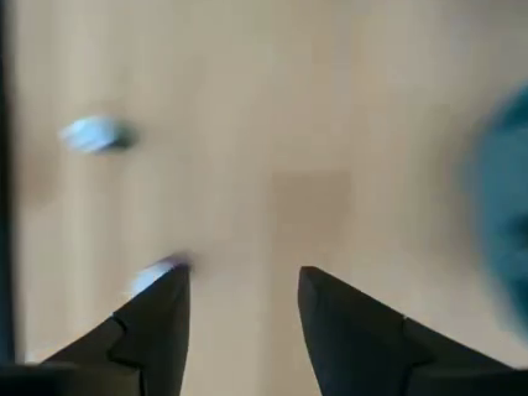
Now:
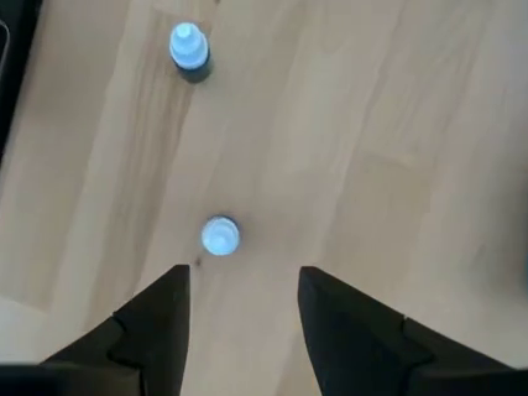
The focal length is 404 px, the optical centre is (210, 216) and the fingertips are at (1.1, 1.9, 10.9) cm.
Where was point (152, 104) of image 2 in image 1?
[99, 180]
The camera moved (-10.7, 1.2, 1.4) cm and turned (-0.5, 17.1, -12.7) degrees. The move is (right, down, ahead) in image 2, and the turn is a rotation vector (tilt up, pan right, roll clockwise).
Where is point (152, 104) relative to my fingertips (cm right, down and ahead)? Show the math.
In image 1: (99, 180)
Lens distortion: small
Corrected for the turn = (99, 180) rotated by (0.5, -17.1, 12.7) degrees = (-33, 130)
Parallax in x = -33 − 152 = -185 px
Pixels from centre = -33 − 210 = -243 px
Depth = (focal length × move right − pixels from centre × move ahead) / parallax = (404 × (-10.7) − (-243) × 1.4) / (-185) = (-4322.8 − (-340.2)) / (-185) = -3982.6 / (-185) = 21.5 cm
Right of the camera = (x − centre x) × depth / focal length = (152 − 210) × 21.5 / 404 = -3.1 cm
Down from the camera = (y − centre y) × depth / focal length = (104 − 216) × 21.5 / 404 = -6.0 cm
Offset = (right, down, depth) − fingertips = (-3.1, -6.0, 21.5) − (1.1, 1.9, 10.9) = (-4.2, -7.9, 10.6) cm
Between the fingers? no
